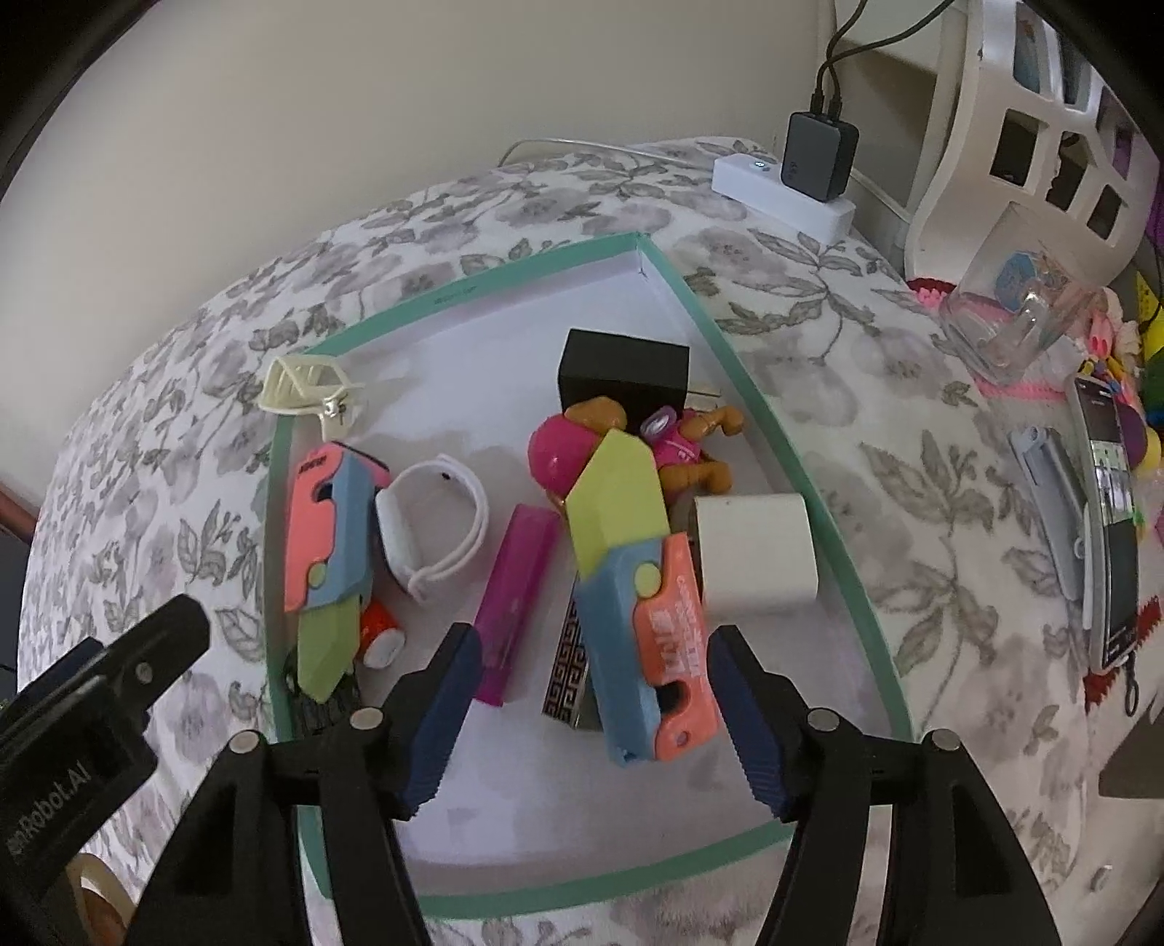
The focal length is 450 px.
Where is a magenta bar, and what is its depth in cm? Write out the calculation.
Location: (517, 575)
Edge pixels: (484, 594), (531, 611)
Span in the image = sqrt((531 - 484)^2 + (611 - 594)^2) = 50 px
Real span: about 2.0 cm
Distance = focal length * real span / span in the image = 450 * 2.0 / 50 = 18.0 cm
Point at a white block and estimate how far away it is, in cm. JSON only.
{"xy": [757, 554], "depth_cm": 14.6}
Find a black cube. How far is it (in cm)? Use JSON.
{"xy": [623, 372], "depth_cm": 16.8}
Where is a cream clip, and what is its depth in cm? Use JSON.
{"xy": [306, 383], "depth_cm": 19.4}
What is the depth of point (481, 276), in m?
0.230
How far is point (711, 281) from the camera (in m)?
0.246
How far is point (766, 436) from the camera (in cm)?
17.4
